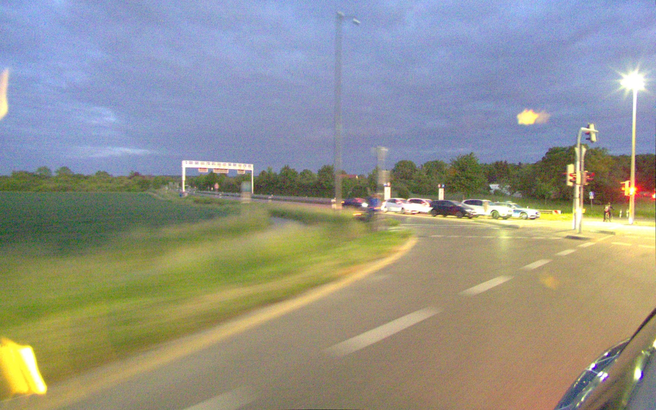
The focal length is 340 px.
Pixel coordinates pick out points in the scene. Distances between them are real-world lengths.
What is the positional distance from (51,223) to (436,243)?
23.6 m

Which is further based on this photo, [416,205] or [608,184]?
[608,184]

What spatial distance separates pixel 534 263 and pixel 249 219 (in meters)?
14.3

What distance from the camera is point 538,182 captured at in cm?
5705

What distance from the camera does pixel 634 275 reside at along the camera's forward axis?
678 cm

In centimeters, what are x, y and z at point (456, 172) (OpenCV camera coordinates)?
(2410, -497, 6145)

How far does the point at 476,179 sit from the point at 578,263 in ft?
183

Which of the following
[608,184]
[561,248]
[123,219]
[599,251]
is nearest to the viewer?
[599,251]

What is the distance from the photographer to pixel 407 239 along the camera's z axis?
452 inches

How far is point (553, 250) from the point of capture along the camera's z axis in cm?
1021

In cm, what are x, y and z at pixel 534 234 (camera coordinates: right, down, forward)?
(913, 141, 1469)

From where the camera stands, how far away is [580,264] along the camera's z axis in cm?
798

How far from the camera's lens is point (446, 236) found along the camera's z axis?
13.6 m

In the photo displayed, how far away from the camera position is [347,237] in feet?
38.6

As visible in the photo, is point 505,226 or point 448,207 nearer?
point 505,226

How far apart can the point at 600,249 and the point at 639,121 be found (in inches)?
980

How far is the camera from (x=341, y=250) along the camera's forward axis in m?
8.56

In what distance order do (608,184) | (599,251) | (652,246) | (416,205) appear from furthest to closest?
(608,184) → (416,205) → (652,246) → (599,251)

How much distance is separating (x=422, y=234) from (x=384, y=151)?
4.52 meters

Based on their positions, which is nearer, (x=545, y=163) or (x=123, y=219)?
(x=123, y=219)

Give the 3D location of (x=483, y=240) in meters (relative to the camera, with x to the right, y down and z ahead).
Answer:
(5.94, 1.41, 12.57)

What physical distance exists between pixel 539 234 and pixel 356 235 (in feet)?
29.2

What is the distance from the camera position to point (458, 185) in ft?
196
